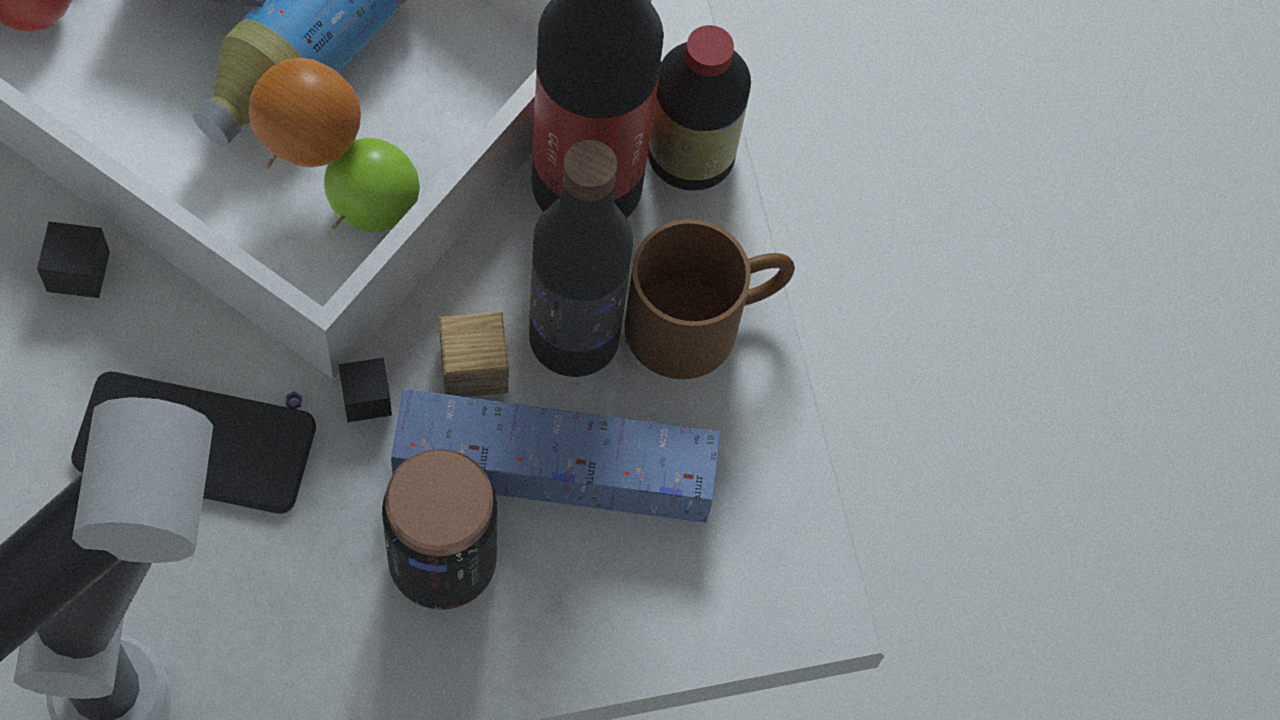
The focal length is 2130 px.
Q: How far is the block located at x=474, y=354 from me, looking through this camera?
(a) 2.0 meters (b) 1.4 meters
A: b
Q: does the jar located at x=440, y=529 exceed 2 meters in distance from the camera
(a) No (b) Yes
A: a
Q: What depth does the camera see the mug located at x=693, y=289 at?
(a) 0.9 meters (b) 2.2 meters (c) 1.4 meters
A: c
Q: Tell me the distance from the viewpoint to the bottle located at x=580, y=267.
(a) 0.9 meters (b) 1.3 meters
A: b
Q: nearer the camera? point x=1049, y=78 or point x=437, y=607
(a) point x=1049, y=78 (b) point x=437, y=607
A: b
Q: How much distance separates the camera from point x=882, y=143?
(a) 0.9 meters (b) 1.5 meters (c) 2.4 meters
A: c
